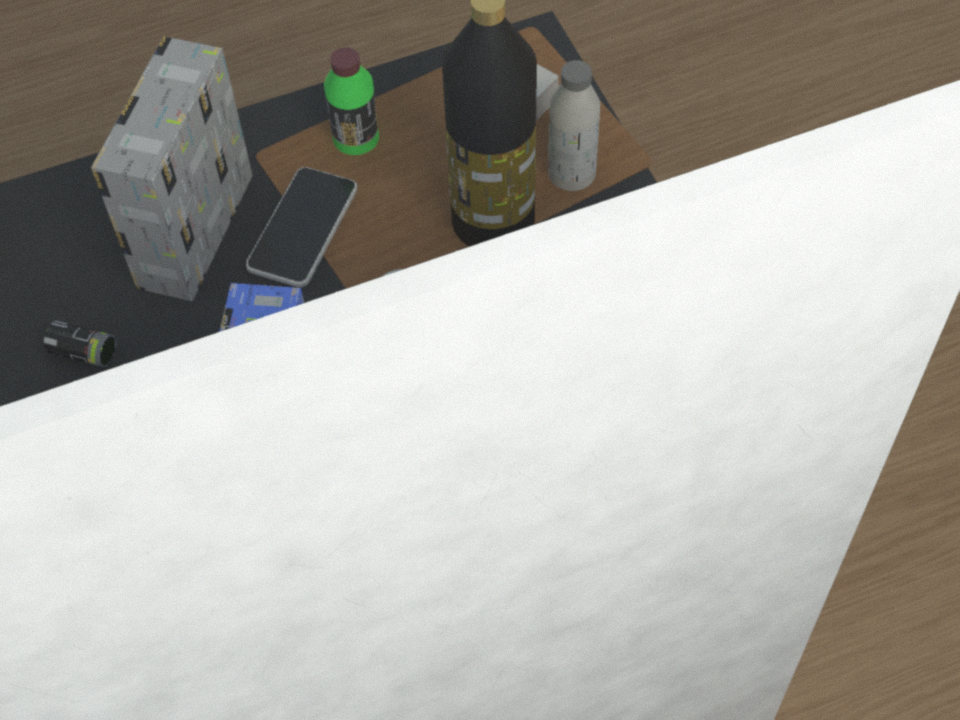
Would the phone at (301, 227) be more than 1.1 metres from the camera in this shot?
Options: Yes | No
Yes
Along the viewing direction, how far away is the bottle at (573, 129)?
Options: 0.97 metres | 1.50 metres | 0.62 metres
1.50 metres
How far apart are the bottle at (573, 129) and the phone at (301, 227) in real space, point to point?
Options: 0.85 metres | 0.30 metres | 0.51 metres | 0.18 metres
0.30 metres
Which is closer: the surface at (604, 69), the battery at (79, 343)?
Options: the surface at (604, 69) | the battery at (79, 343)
the battery at (79, 343)
